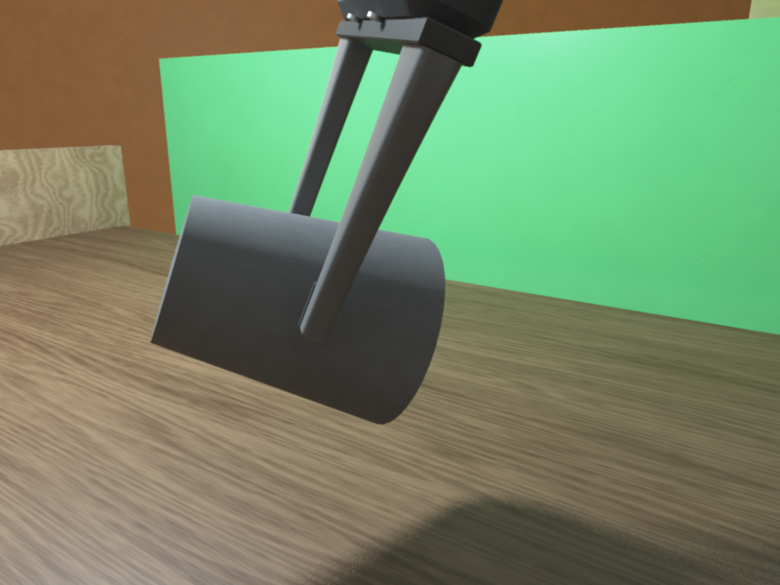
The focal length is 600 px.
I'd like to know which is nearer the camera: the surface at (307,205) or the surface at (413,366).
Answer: The surface at (413,366).
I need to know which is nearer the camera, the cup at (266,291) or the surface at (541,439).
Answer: The cup at (266,291).
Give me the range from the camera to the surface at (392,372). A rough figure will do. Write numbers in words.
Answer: Twenty centimetres.
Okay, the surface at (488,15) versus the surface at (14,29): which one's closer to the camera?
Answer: The surface at (488,15).
